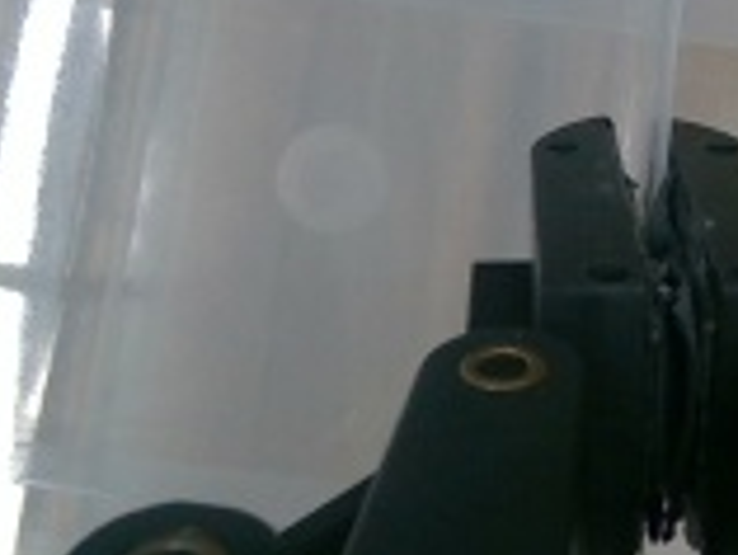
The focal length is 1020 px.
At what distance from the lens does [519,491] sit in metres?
0.06

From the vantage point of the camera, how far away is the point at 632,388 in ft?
0.27

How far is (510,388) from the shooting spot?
2.91 inches

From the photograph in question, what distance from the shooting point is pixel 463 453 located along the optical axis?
68 mm

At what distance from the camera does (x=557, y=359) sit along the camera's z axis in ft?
0.25

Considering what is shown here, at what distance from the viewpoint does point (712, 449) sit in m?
0.08

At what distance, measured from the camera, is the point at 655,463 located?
85mm

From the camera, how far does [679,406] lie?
0.277ft
